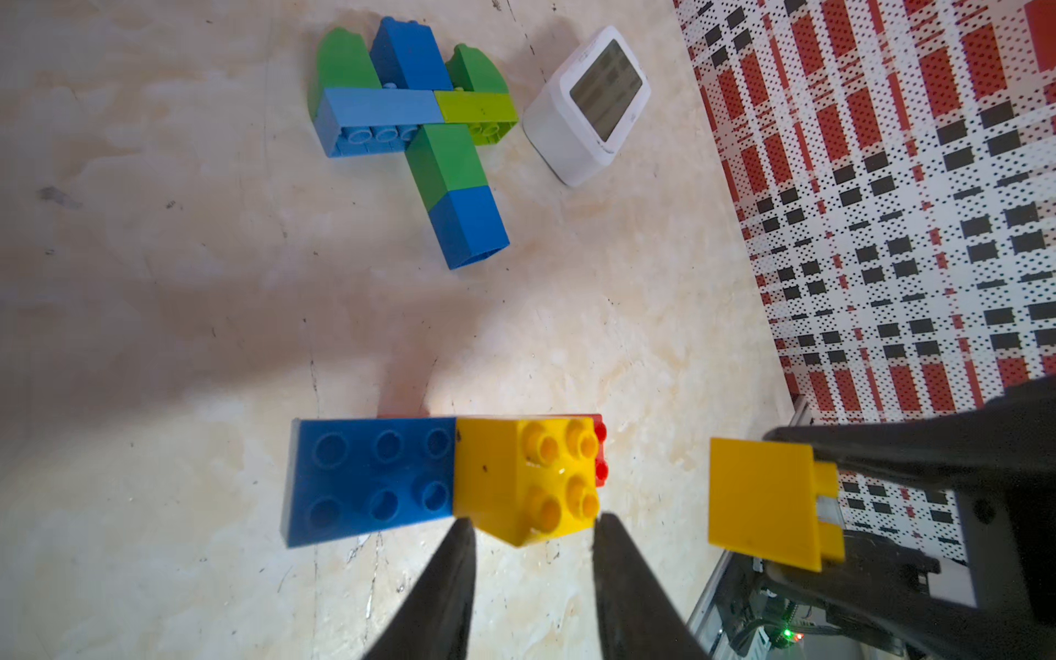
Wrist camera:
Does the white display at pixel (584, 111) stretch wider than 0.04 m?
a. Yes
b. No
a
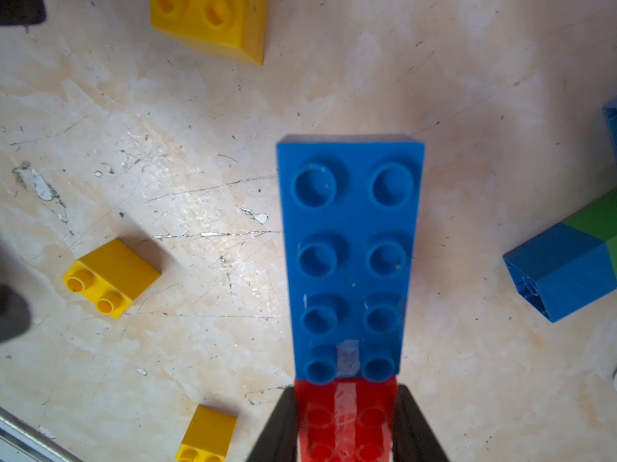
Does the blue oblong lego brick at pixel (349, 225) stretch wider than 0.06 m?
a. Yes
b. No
b
